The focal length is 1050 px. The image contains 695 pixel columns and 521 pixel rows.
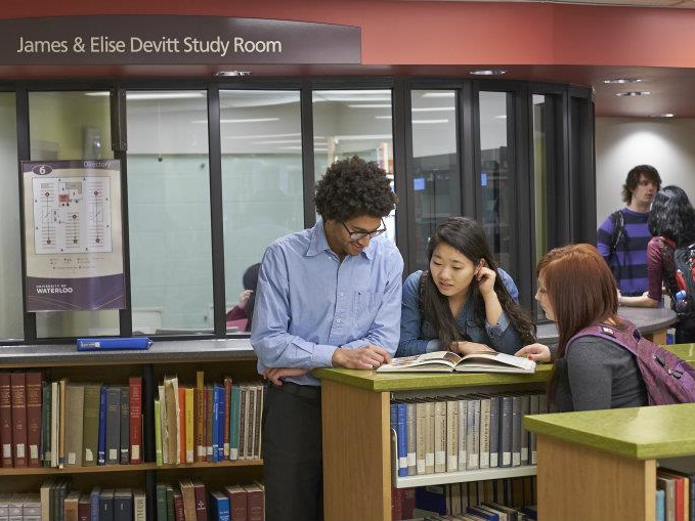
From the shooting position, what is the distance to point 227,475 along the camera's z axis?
5805 mm

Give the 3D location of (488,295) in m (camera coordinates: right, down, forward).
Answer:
(0.47, 0.12, 3.52)

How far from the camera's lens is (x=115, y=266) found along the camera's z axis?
5633 mm

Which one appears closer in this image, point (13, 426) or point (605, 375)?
point (605, 375)

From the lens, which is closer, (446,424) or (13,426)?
(446,424)

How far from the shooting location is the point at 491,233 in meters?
6.02

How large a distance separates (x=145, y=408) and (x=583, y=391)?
307 centimetres

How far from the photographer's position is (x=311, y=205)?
19.1 feet

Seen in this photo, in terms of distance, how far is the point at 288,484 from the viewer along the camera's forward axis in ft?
11.1

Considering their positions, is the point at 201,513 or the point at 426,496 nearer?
the point at 426,496

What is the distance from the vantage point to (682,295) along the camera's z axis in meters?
5.82

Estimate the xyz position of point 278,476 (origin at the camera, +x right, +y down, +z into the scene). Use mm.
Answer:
(-222, 698, 3383)

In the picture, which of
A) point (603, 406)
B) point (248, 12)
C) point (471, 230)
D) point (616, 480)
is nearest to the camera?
point (616, 480)

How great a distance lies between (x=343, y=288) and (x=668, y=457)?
1280 millimetres

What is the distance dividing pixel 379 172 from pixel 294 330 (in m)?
0.58

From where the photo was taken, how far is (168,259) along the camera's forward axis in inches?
231

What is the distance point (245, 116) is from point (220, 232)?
0.77 meters

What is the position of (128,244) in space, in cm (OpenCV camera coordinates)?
(-119, -9, 568)

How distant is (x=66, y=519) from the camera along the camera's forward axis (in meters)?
5.40

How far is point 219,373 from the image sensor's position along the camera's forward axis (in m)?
5.73

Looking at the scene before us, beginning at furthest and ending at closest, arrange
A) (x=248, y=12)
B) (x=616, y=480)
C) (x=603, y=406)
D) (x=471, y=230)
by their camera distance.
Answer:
(x=248, y=12) → (x=471, y=230) → (x=603, y=406) → (x=616, y=480)

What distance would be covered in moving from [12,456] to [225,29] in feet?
7.87

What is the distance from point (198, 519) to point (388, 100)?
99.2 inches
